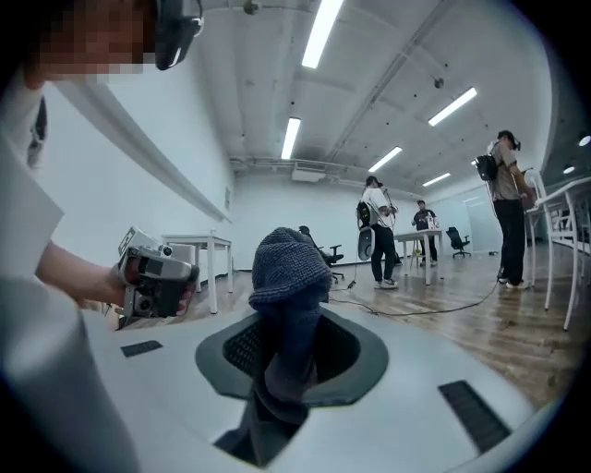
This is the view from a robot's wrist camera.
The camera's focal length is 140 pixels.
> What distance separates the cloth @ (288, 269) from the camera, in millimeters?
The depth is 79 mm.
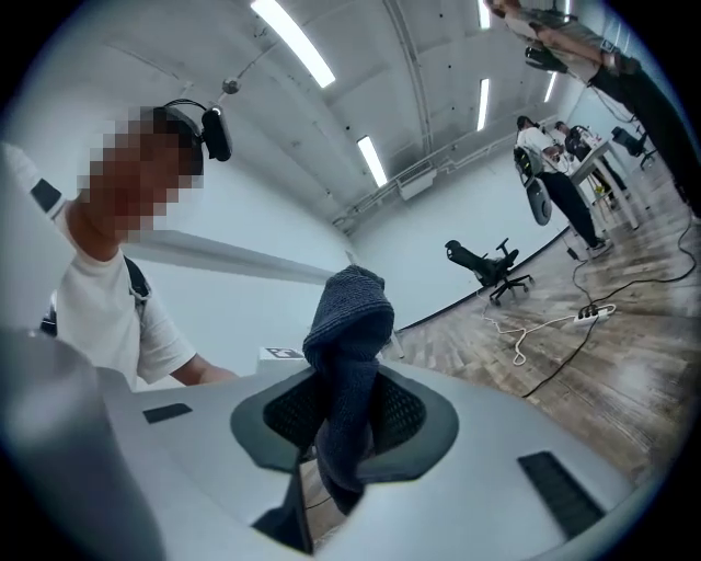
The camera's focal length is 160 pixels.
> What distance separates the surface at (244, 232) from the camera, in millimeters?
The depth is 1378 mm.
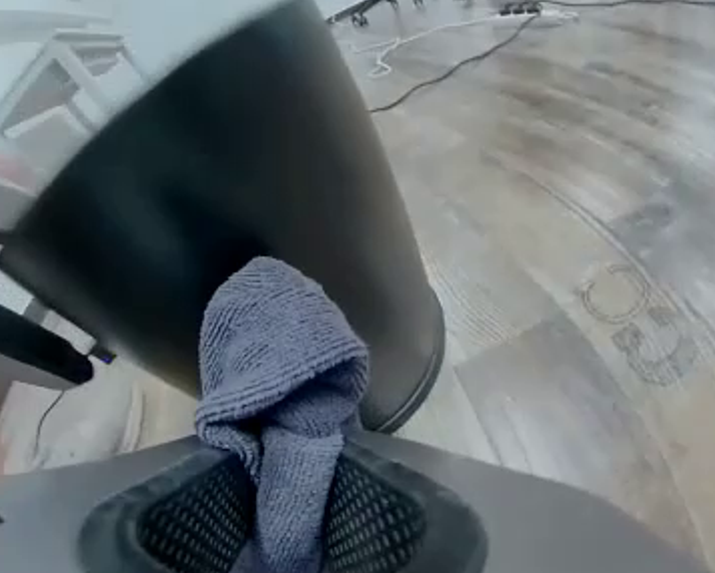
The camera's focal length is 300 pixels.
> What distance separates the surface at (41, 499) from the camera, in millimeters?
The depth is 35 mm.
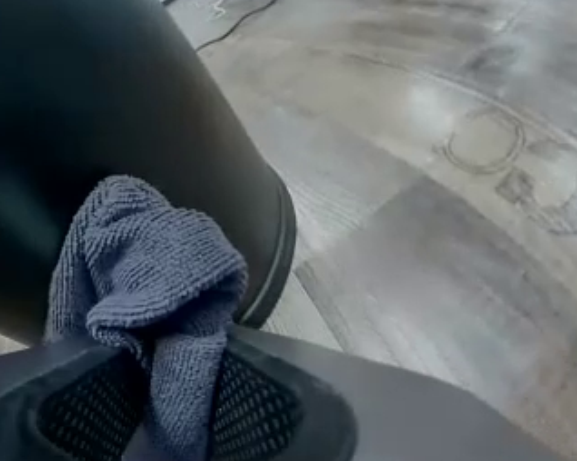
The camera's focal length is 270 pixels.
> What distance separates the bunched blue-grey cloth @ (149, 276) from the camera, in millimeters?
The depth is 73 mm.
